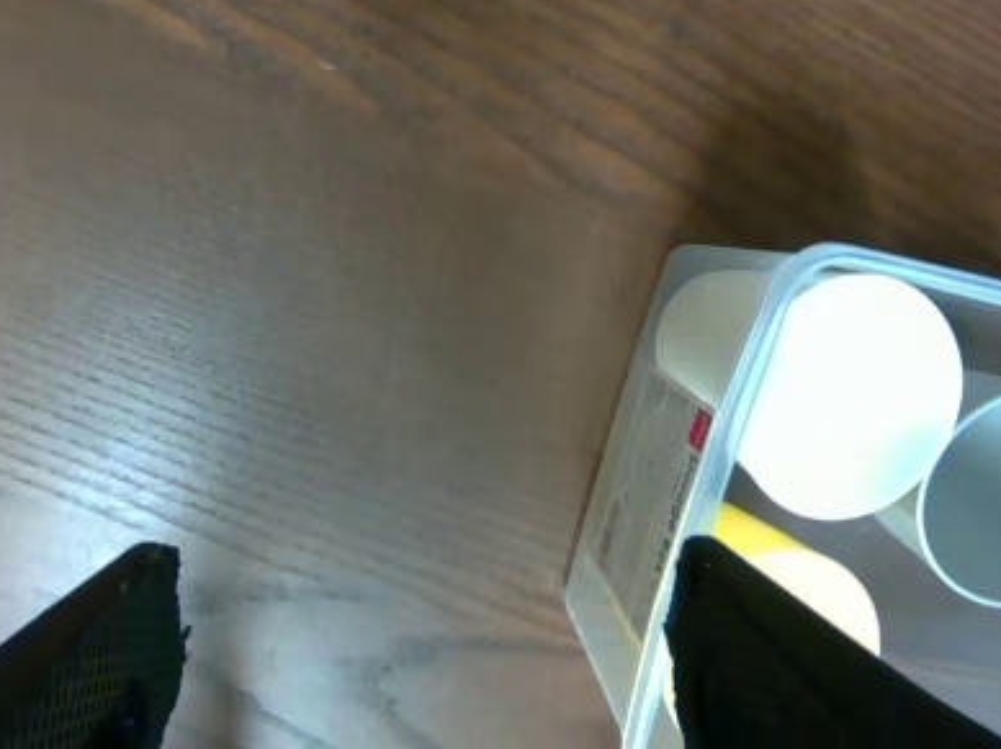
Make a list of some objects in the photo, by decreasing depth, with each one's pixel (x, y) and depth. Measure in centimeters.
- yellow cup: [829, 588]; 27.2 cm
- white cup: [858, 395]; 26.1 cm

